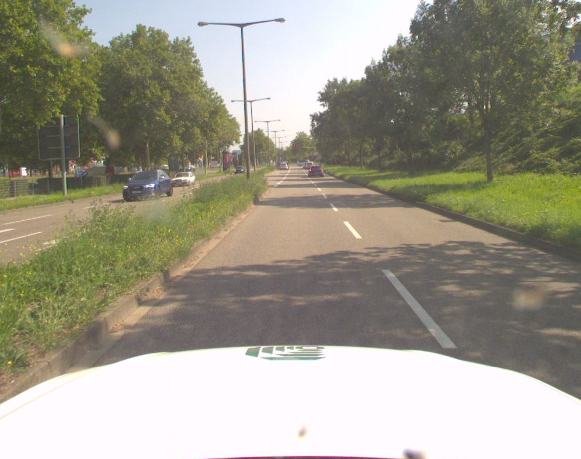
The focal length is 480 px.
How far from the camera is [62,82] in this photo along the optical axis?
68.2 feet

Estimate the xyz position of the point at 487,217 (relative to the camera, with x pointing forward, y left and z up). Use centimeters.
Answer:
(1170, -466, 32)

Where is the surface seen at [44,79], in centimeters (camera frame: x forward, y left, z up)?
(2076, 1117, 667)

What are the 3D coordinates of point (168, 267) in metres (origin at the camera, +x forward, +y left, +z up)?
(6.68, 1.68, -0.49)

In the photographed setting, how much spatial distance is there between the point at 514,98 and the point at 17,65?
2127 cm

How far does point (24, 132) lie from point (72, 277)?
5151 cm

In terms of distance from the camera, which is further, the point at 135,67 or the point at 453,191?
the point at 135,67

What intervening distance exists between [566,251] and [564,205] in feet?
15.0

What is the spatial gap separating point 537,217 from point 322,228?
180 inches

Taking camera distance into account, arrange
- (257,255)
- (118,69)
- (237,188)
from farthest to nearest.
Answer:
1. (118,69)
2. (237,188)
3. (257,255)

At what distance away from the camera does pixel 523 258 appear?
25.7ft

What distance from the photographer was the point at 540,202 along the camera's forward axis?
13.2m

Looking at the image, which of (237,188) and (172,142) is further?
(172,142)

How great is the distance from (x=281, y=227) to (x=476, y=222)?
4.72m

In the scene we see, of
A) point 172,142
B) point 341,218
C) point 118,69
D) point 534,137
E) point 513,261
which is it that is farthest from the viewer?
point 172,142

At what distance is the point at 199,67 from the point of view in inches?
1764

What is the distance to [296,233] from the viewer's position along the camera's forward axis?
10.7 meters

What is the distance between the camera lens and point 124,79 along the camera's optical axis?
43.2 metres

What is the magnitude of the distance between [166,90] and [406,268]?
125 ft

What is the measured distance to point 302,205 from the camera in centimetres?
1791

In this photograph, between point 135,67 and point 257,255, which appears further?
point 135,67

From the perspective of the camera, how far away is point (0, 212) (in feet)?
67.0

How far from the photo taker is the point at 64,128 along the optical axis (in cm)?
2939
